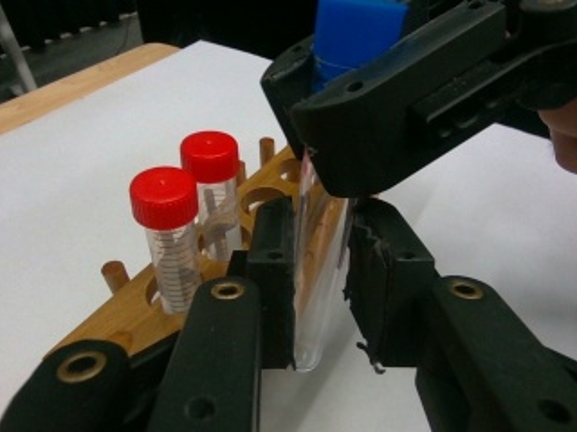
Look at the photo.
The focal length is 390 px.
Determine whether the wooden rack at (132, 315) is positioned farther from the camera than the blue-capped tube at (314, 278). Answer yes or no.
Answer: yes
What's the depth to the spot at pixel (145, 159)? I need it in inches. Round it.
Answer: 14
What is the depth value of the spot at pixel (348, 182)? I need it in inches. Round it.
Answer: 3
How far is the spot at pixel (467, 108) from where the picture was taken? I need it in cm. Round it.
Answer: 7
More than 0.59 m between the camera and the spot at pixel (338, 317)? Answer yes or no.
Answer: no
